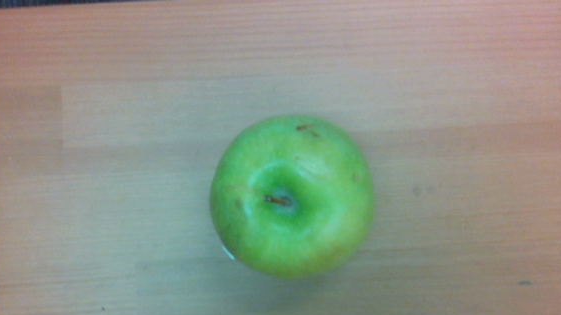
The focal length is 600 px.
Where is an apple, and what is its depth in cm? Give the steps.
Position in the image: (292, 190)
Edge pixels: (210, 196), (373, 196)
Apparent size = 373 - 210 = 163 px
Real size ≈ 6.8 cm
Distance = focal length · real size / apparent size = 600 · 6.8 / 163 = 25.0 cm
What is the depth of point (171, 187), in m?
0.295
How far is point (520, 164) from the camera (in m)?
0.292
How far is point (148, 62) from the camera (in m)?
0.295
